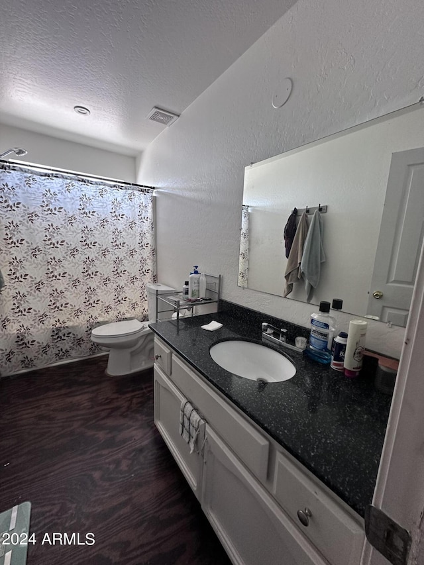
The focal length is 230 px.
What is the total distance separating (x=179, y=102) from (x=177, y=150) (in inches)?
14.0

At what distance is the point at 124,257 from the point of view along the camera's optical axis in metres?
2.57

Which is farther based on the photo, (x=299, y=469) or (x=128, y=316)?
(x=128, y=316)

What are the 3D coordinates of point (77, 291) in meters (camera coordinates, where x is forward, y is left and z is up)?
(2.34, 1.39, -0.10)

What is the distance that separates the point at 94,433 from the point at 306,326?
155 cm

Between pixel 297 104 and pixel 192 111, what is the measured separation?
110 cm

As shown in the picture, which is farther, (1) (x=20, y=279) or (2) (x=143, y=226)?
(2) (x=143, y=226)

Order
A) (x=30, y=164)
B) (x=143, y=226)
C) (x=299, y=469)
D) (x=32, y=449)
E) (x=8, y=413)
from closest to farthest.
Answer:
1. (x=299, y=469)
2. (x=32, y=449)
3. (x=8, y=413)
4. (x=30, y=164)
5. (x=143, y=226)

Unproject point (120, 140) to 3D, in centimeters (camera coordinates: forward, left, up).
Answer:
(255, 103, 160)

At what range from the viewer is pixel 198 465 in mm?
1010

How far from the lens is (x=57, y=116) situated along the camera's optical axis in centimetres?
210

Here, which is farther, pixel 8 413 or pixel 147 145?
pixel 147 145

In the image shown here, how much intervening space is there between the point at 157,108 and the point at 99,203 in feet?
3.50

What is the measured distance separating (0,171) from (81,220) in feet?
2.25

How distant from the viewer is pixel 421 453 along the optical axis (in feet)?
0.88

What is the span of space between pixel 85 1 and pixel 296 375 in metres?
1.99

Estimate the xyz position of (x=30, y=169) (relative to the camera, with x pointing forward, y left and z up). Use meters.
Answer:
(2.01, 1.62, 1.00)

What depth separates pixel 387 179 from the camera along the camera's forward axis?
2.77ft

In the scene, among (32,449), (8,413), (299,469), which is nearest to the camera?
(299,469)

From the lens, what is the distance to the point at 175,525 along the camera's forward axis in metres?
1.05

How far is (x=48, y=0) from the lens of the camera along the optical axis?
1095 mm

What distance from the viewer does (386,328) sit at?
87cm

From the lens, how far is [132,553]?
0.95 m
